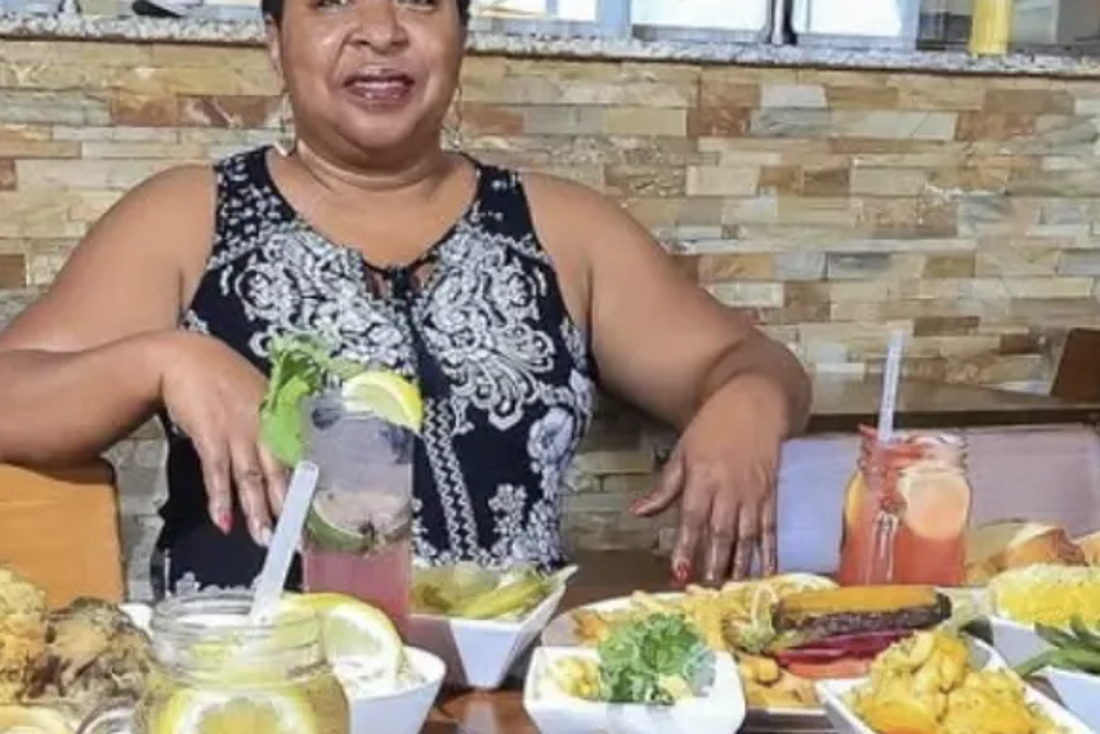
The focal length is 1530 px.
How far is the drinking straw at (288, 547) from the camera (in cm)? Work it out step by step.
Edges: (312, 462), (258, 617)
Physical size ≈ 11.1 cm
Apparent size = √((312 - 258)² + (617 - 462)²) = 164 px
Depth = focal length · physical size / apparent size = 1530 · 11.1 / 164 = 103.6 cm
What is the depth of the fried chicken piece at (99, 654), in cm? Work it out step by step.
Edges: (80, 597), (80, 711)
Physical size ≈ 9.8 cm
Apparent size = 711 - 597 = 114 px
Depth = focal length · physical size / apparent size = 1530 · 9.8 / 114 = 131.5 cm
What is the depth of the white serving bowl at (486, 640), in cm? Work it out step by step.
Edges: (405, 635), (566, 591)
Physical size ≈ 16.3 cm
Apparent size = √((566 - 405)² + (635 - 591)²) = 167 px
Depth = focal length · physical size / apparent size = 1530 · 16.3 / 167 = 149.3 cm
